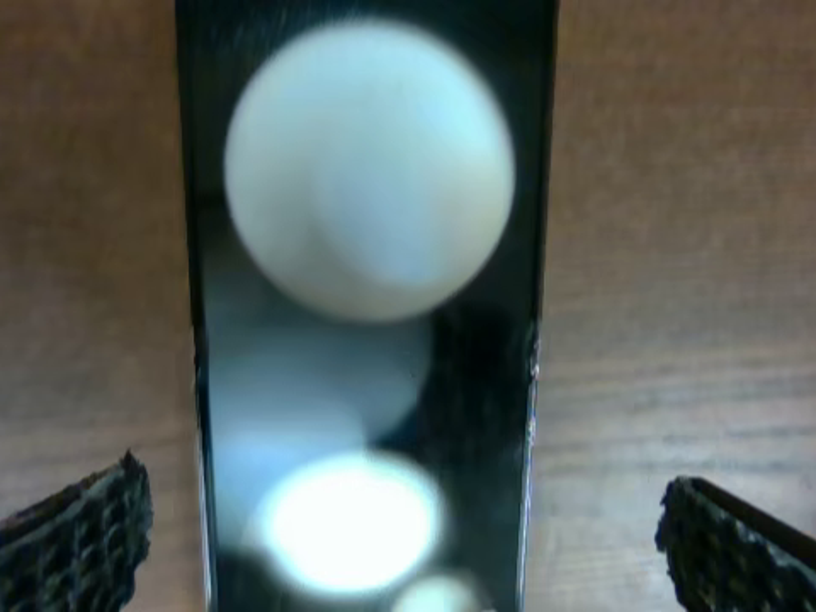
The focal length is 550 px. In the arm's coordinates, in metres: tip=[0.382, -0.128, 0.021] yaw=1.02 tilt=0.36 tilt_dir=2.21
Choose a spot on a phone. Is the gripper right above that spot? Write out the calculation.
Phone: at (429, 374)
Where the gripper would land: (395, 440)
Offset right in the picture ≈ 0.007 m
Offset up in the picture ≈ 0.015 m
Picture right, in the arm's axes = (cos(yaw), sin(yaw)) = (cos(1.02), sin(1.02)) = (0.523, 0.852)
Picture up, in the arm's axes = (-sin(yaw), cos(yaw)) = (-0.852, 0.523)
Move = offset right * picture right + offset up * picture up = 0.007 * (0.523, 0.852) + 0.015 * (-0.852, 0.523) = (-0.009, 0.014) m
Target = tip + move = (0.382, -0.128) + (-0.009, 0.014) = (0.373, -0.114) m
Length of the move = sqrt((-0.009)^2 + 0.014^2) = 0.017 m
Lined up (within 0.02 m)? 0.017 < 0.02, so yes
